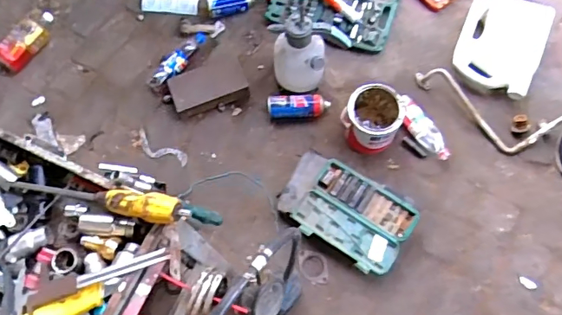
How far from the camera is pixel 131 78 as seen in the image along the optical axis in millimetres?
1506

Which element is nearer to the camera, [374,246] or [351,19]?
[374,246]

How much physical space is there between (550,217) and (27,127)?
1.51 meters

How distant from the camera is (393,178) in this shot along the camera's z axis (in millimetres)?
1385

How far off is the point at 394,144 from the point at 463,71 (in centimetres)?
32.5

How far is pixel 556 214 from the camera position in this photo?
129.4cm

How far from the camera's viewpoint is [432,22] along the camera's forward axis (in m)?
1.54

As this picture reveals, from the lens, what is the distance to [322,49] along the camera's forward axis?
1337 millimetres

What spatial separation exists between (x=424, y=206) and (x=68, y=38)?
1.22 m

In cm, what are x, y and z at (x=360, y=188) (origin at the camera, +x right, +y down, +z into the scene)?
(20.8, 8.1, 127.4)

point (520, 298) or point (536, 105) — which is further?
point (536, 105)

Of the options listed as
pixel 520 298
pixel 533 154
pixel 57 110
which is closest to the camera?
pixel 520 298

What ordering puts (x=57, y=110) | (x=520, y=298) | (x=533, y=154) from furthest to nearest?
(x=57, y=110) → (x=533, y=154) → (x=520, y=298)

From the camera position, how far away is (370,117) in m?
1.44

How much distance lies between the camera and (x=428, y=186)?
135.1 cm

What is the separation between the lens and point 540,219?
1292mm

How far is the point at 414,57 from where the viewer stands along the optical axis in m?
1.51

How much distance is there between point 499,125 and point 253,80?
0.73 metres

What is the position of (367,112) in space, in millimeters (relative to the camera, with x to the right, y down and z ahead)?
(256, -133, 1439)

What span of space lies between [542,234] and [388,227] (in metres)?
0.41

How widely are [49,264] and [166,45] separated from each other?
3.369 ft

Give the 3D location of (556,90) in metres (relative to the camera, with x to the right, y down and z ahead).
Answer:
(0.790, -0.193, 1.392)

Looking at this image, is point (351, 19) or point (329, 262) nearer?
point (329, 262)
